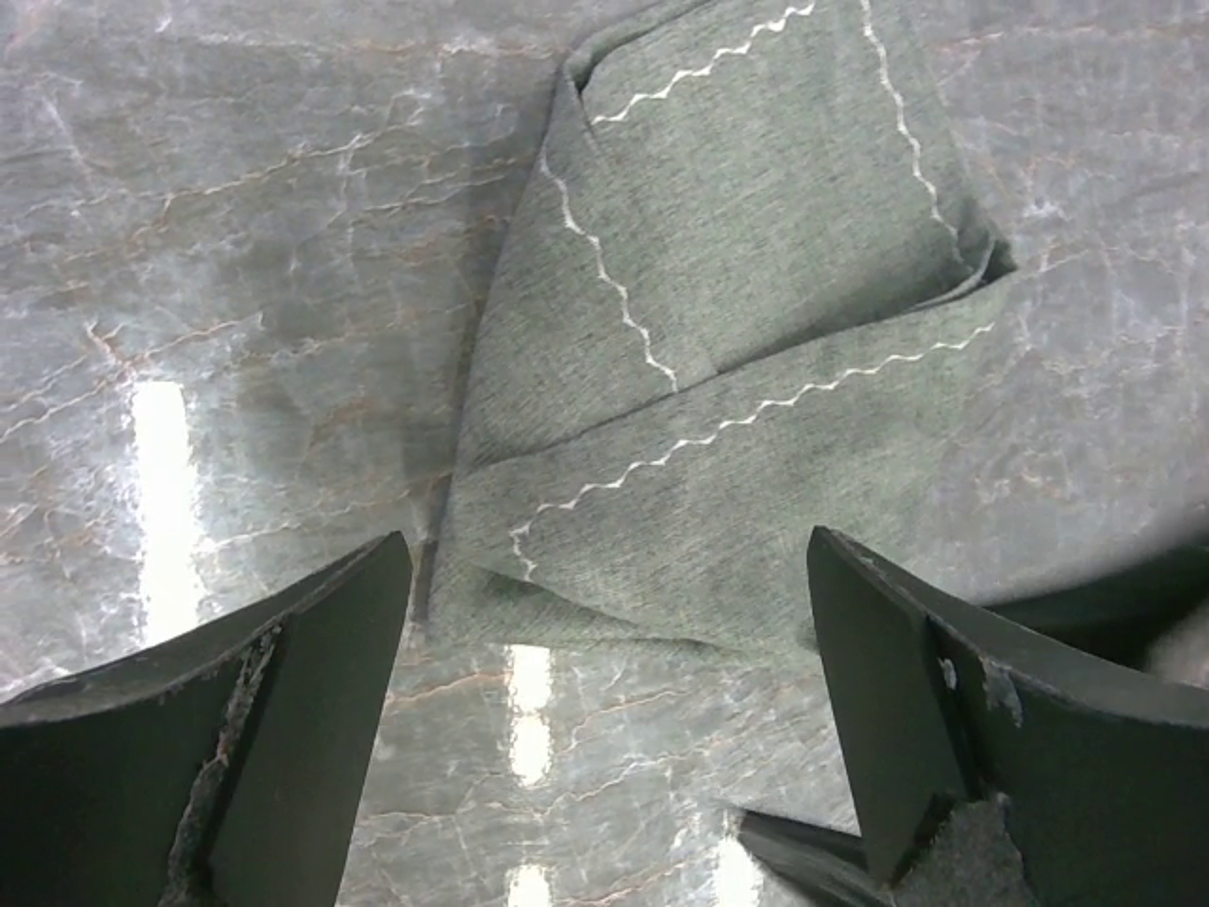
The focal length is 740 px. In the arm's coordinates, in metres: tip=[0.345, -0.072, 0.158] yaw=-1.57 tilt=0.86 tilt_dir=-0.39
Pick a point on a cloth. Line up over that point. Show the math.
Cloth: pixel (745, 303)
Where the gripper would land: (467, 475)
Error right in the picture ≈ 0.128 m
Error up in the picture ≈ 0.067 m
Picture right, in the arm's axes = (cos(yaw), sin(yaw)) = (cos(-1.57), sin(-1.57)) = (0.001, -1.000)
Picture up, in the arm's axes = (-sin(yaw), cos(yaw)) = (1.000, 0.001)
Move = error right × picture right + error up × picture up = 0.128 × (0.001, -1.000) + 0.067 × (1.000, 0.001) = (0.067, -0.128) m
Goal = tip + move = (0.345, -0.072) + (0.067, -0.128) = (0.412, -0.200) m
Length of the move = √(0.067² + (-0.128)²) = 0.144 m
Already lined up (within 0.02 m)? 0.144 ≥ 0.02, so no
